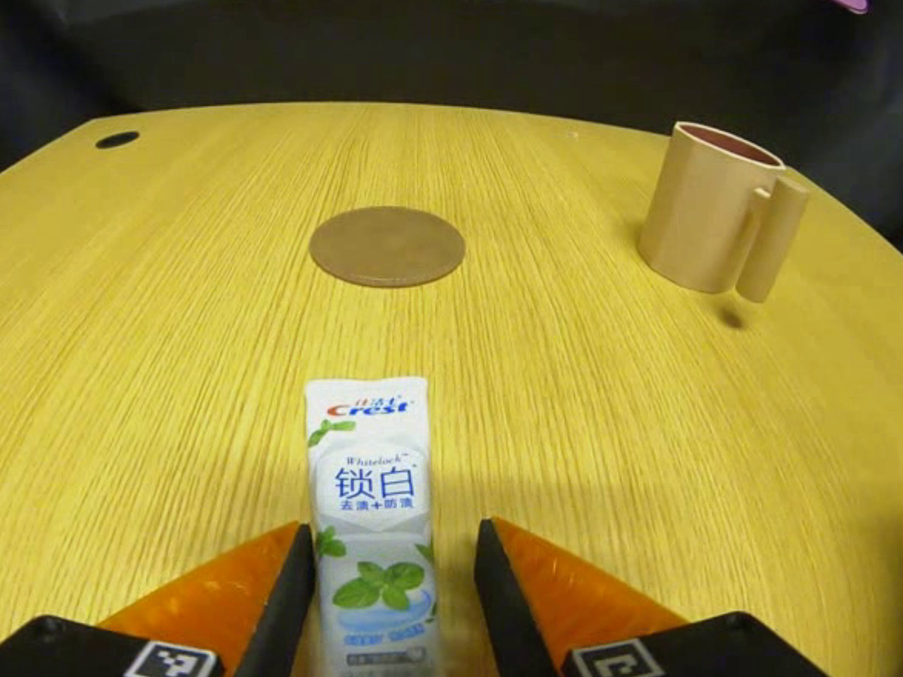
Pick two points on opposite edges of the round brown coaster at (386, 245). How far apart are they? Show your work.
Physical span ≈ 9.6 cm
Edge pixels: (308, 247), (465, 247)
Span in the image = 465 − 308 = 157 px
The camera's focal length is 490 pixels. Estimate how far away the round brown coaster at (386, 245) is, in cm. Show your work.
Distance from the camera = focal length × physical span ÷ span in the image = 490 × 9.6 ÷ 157 = 30.0 cm
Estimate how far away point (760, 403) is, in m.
0.202
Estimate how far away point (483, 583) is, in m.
0.127
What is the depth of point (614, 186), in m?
0.409
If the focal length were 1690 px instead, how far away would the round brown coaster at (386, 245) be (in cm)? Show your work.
Distance from the camera = focal length × physical span ÷ span in the image = 1690 × 9.6 ÷ 157 = 103.3 cm
